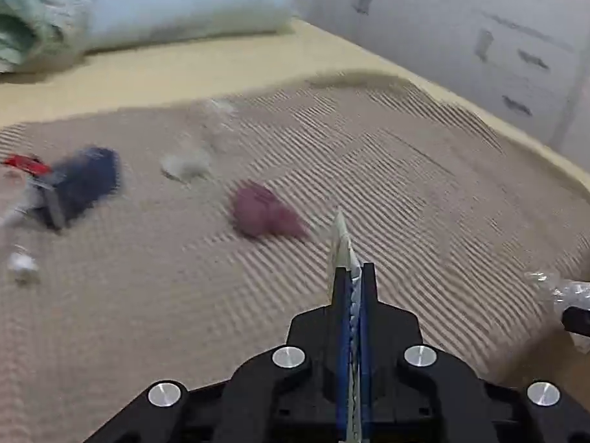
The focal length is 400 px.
The arm must reach the red wrapper located at x=27, y=163, starting from the purple wad located at x=263, y=213; which direction across the image is that, right or left?
left
If this photo were flipped horizontally, which side of the white tissue located at x=186, y=165 would the red wrapper located at x=27, y=163 appear on, right or left?
right
Suppose the robot wants the white tissue located at x=186, y=165 dead centre in its view. Should it rotate the camera right or left?
left
If the camera swivels sideways, in which direction, left or right, does the blue box located at x=82, y=181 get centred before it is lost?
left
